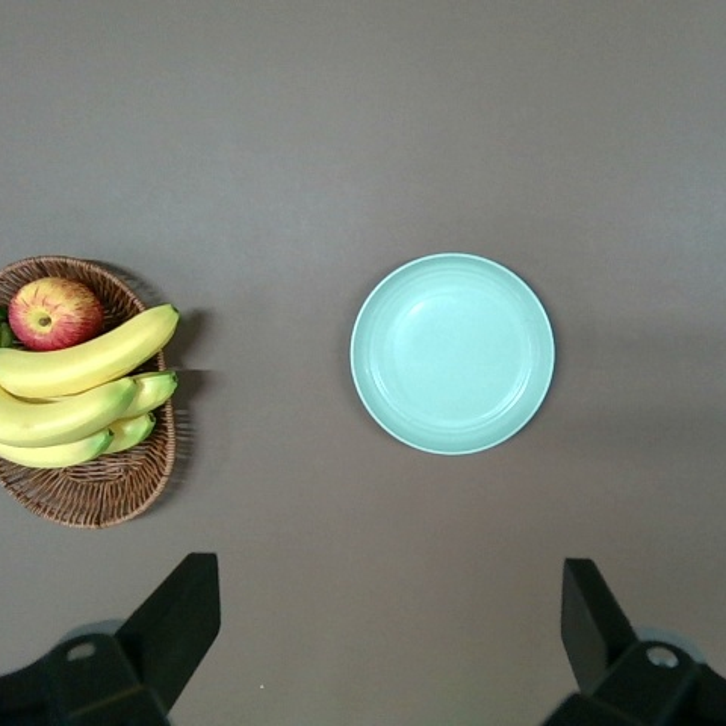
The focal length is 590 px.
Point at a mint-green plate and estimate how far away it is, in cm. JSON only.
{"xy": [451, 347], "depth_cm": 59.2}
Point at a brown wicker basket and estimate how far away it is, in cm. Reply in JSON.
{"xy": [109, 490], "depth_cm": 62.4}
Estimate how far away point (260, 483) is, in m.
0.629
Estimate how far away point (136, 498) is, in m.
0.611
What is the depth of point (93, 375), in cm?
52.7
